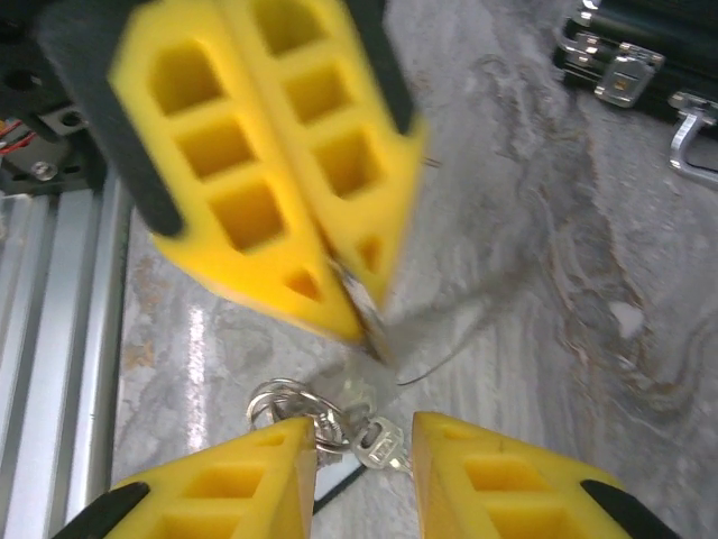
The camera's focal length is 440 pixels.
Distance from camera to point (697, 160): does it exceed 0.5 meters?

No.

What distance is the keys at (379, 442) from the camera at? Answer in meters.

0.225

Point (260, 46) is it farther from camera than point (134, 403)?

No.

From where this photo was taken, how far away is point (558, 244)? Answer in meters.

0.271

